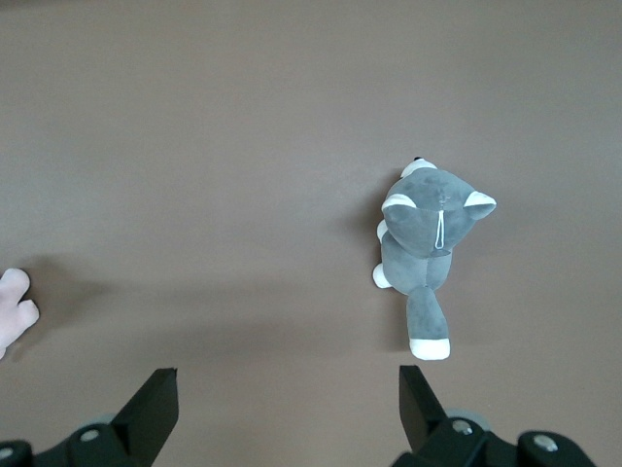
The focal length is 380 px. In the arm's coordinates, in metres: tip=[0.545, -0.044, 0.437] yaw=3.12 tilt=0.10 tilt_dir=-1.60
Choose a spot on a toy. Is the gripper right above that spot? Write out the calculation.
Toy: pixel (431, 209)
Spot straight below the gripper: (304, 268)
Gap right in the picture ≈ 0.156 m
Gap up in the picture ≈ 0.084 m
Picture right, in the arm's axes = (cos(yaw), sin(yaw)) = (cos(3.12), sin(3.12)) = (-1.000, 0.022)
Picture up, in the arm's axes = (-sin(yaw), cos(yaw)) = (-0.022, -1.000)
Move = gap right × picture right + gap up × picture up = 0.156 × (-1.000, 0.022) + 0.084 × (-0.022, -1.000) = (-0.158, -0.081) m
New position = tip + move = (0.545, -0.044) + (-0.158, -0.081) = (0.387, -0.125) m
Distance to move = √((-0.158)² + (-0.081)²) = 0.178 m
Lined up (within 0.02 m)? 0.178 ≥ 0.02, so no
